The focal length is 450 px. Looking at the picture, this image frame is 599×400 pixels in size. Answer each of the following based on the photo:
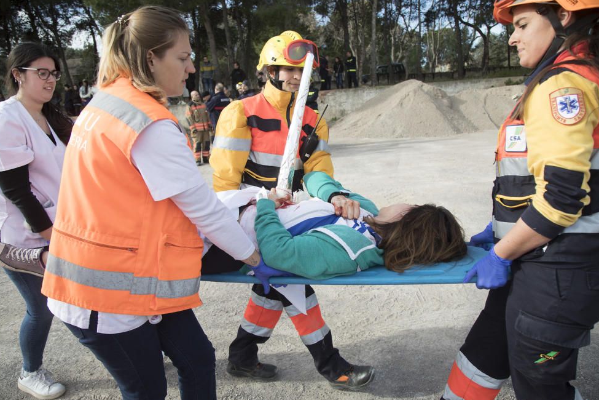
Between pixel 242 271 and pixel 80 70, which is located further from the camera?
pixel 80 70

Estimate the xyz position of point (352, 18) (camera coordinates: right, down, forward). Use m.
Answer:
(3.79, -13.03, 32.44)

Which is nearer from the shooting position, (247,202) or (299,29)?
(247,202)

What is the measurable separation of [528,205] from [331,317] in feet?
6.83

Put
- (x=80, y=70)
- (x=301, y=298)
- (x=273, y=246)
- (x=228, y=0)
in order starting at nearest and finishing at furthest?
(x=273, y=246)
(x=301, y=298)
(x=228, y=0)
(x=80, y=70)

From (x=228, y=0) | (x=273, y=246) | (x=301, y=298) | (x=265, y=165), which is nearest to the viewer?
(x=273, y=246)

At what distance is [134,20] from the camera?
5.10 feet

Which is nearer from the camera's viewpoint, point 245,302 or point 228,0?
point 245,302

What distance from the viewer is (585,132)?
148 cm

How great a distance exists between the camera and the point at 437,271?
2.09m

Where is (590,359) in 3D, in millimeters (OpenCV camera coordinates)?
(1791, 977, 2779)

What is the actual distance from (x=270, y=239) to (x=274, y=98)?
4.21 feet

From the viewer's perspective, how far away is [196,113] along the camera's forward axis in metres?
12.1

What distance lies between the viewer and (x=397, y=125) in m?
15.6

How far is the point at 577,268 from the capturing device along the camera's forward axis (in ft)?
5.35

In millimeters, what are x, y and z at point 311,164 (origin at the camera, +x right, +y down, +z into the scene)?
(84, -241, 3083)

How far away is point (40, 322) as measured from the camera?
8.37 feet

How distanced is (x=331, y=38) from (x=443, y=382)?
3880cm

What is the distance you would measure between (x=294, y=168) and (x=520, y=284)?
1383mm

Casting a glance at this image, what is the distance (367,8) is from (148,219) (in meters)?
36.0

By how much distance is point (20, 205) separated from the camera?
2218 millimetres

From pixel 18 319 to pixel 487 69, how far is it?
99.4ft

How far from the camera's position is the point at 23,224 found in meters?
2.35
